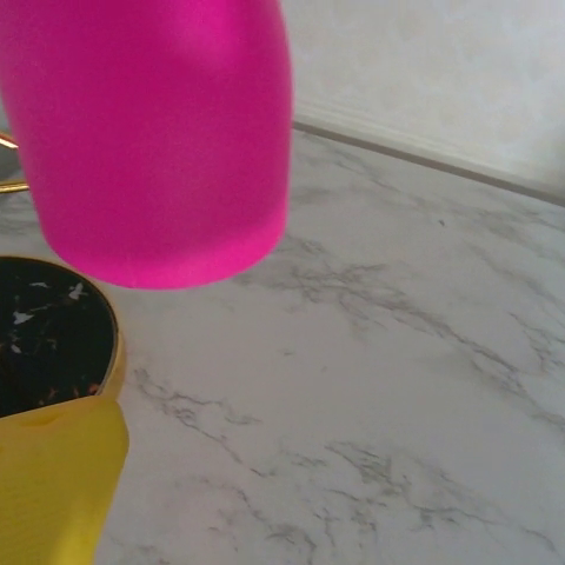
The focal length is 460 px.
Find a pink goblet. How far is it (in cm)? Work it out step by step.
Pixel: (152, 141)
Edges: (17, 144), (290, 144)
Size in pixels = 290 - 17 = 273 px
True size ~ 7.2 cm
Distance = focal length * true size / size in pixels = 460 * 7.2 / 273 = 12.1 cm
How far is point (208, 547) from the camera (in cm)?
21.6
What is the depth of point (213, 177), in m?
0.12
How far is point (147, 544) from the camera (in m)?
0.21
